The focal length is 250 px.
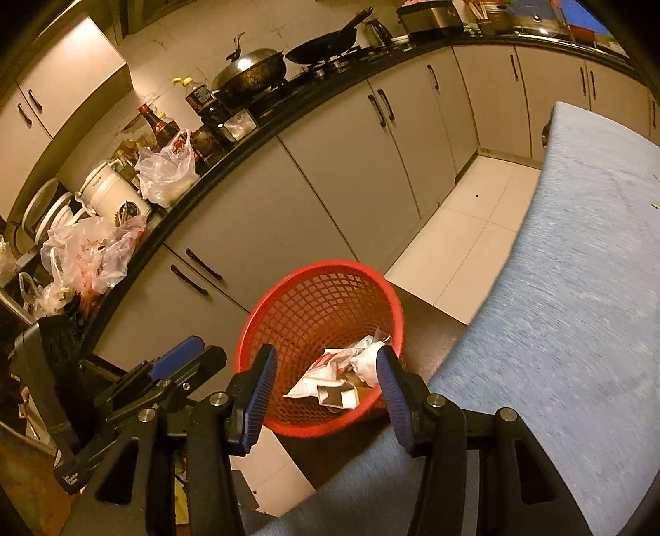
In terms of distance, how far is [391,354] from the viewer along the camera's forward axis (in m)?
0.109

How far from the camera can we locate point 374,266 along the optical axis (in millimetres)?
1013

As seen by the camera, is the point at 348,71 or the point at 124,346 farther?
the point at 348,71

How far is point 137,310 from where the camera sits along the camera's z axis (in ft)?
1.697

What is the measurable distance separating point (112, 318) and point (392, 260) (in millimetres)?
1050

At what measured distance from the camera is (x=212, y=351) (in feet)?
0.534

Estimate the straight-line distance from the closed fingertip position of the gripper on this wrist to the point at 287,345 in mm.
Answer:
246

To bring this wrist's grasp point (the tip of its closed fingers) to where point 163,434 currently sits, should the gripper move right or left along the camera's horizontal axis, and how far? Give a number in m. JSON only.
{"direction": "left", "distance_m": 0.055}

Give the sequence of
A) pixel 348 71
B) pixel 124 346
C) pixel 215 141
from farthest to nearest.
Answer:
pixel 215 141, pixel 348 71, pixel 124 346

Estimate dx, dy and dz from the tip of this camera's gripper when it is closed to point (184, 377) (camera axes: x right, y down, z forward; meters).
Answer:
(-0.094, 0.025, 0.011)

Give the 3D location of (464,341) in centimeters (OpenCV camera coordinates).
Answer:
(8.1, 3.3, 12.9)

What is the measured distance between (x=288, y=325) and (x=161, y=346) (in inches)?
19.34

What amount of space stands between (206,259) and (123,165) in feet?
1.462

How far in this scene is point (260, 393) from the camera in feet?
0.287

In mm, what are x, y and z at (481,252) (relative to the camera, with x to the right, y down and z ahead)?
(655, -133, 916)

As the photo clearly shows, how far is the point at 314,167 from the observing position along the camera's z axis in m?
0.665

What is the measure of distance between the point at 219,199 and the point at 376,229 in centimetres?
58.8

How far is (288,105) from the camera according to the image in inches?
22.08

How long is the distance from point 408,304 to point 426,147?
0.838 metres

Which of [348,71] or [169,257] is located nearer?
[169,257]

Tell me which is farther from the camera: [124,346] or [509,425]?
[124,346]

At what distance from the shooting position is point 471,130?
1.066 meters

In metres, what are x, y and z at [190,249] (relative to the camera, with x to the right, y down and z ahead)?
(-0.331, -0.087, 0.556)

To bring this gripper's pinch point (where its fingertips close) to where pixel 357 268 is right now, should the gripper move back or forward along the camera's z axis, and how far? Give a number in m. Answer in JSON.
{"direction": "forward", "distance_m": 0.154}

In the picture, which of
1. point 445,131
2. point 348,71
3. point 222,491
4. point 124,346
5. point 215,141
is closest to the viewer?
point 222,491

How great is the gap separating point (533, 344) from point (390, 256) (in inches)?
38.60

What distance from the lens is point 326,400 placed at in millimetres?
233
